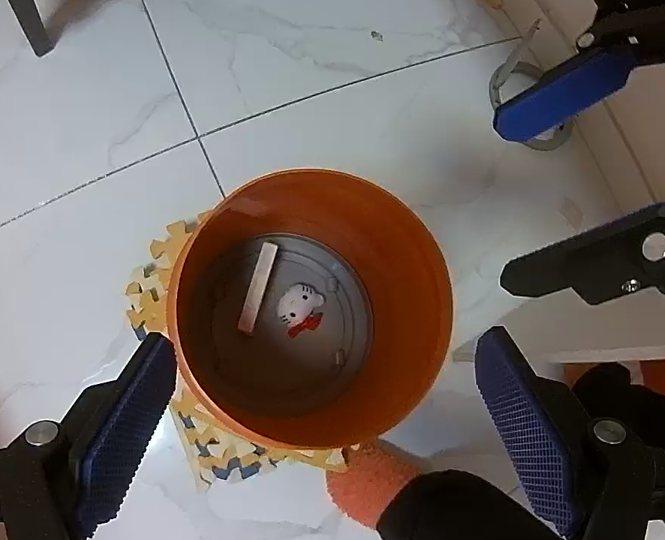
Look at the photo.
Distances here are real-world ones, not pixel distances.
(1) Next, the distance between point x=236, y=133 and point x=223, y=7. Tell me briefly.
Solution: My estimate is 268 mm.
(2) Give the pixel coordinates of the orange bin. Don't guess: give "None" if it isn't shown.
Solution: x=402, y=250
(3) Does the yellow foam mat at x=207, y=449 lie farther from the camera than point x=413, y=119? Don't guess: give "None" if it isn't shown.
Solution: No.
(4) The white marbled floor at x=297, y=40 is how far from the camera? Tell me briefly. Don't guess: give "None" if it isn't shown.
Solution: Roughly 750 mm from the viewpoint.
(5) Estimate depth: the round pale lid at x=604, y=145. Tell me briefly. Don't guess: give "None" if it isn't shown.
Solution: None
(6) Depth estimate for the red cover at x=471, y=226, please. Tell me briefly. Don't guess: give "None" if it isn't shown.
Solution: None
